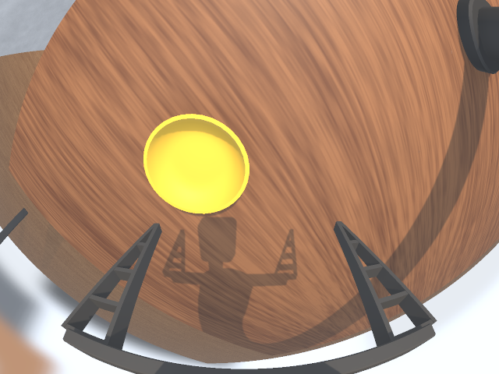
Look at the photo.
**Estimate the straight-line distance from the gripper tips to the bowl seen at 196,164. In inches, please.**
~3.0 in

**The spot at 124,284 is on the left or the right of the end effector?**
left

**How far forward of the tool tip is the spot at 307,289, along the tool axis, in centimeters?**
~6.6 cm

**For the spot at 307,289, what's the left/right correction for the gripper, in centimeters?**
right 8.6 cm

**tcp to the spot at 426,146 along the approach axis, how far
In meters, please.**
~0.063 m

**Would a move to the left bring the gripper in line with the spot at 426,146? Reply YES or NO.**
NO

